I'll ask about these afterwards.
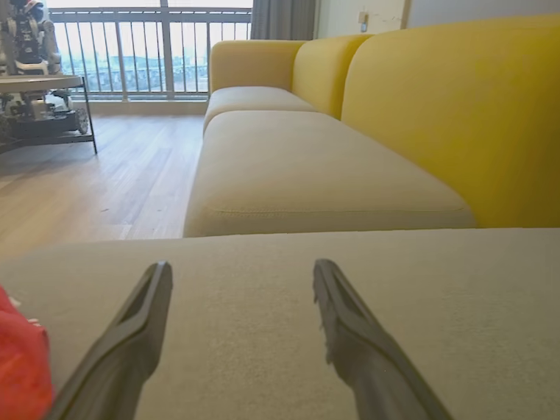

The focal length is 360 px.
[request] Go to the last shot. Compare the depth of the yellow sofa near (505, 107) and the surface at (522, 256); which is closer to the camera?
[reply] the surface at (522, 256)
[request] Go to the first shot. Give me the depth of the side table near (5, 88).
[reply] ~144.6 centimeters
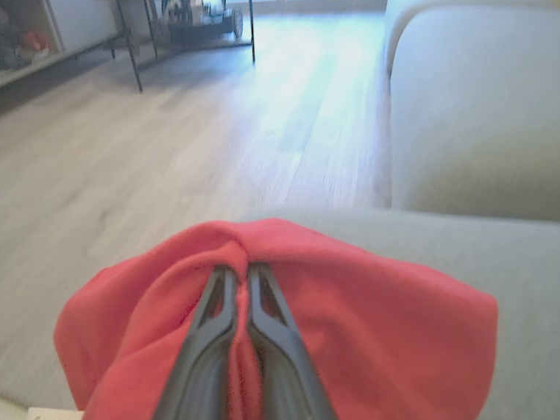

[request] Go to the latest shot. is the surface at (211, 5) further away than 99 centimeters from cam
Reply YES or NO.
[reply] YES
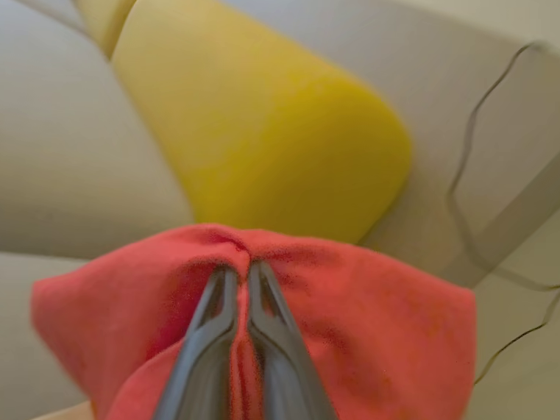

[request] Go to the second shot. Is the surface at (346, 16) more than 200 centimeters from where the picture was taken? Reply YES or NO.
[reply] YES
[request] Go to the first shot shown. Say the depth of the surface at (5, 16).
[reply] ~194.7 centimeters
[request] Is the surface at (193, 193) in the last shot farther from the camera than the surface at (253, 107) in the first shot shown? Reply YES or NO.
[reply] NO
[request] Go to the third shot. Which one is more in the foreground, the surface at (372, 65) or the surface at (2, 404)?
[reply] the surface at (2, 404)
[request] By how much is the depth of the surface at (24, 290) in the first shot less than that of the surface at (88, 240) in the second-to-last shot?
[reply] 50.3 centimeters
